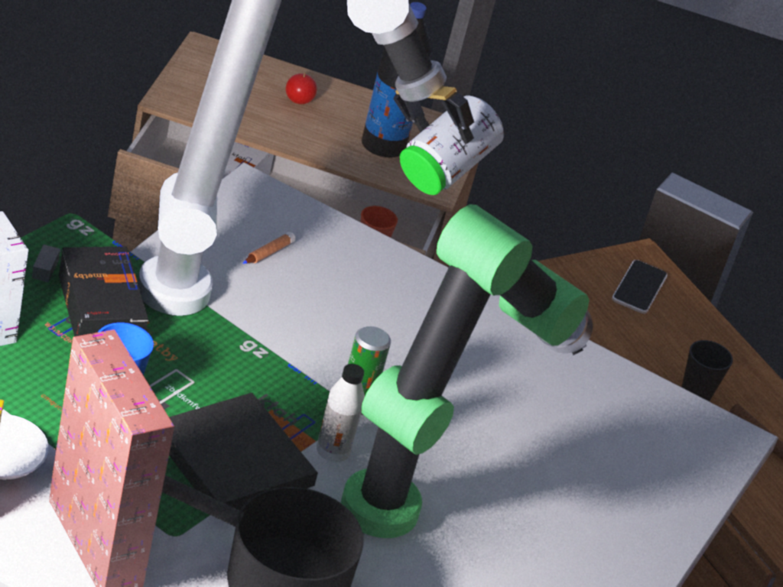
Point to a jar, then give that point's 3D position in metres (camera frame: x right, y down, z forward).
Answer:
(448, 149), at (0.082, -0.207, 3.091)

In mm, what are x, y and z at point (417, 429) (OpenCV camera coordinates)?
(35, 181, 2845)

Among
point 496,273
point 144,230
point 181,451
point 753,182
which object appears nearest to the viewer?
point 496,273

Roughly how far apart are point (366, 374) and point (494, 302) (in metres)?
0.402

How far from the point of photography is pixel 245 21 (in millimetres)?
2960

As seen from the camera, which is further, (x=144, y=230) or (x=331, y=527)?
(x=144, y=230)

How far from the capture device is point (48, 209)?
15.850 ft

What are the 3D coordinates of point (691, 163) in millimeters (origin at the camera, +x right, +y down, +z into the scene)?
(772, -333, 5525)

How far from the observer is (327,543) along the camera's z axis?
2.922 meters

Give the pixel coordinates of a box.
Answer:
(237,451)

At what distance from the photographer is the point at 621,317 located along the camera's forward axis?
404.2cm

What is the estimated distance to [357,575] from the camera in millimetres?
2916

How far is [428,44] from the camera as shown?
3.955 metres

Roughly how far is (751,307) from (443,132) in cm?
215.6

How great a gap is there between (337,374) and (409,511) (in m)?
0.324

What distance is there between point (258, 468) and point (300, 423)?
155 millimetres

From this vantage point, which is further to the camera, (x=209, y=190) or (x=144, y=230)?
(x=144, y=230)

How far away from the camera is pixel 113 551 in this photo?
2733 mm

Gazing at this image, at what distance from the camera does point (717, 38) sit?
605.6 centimetres
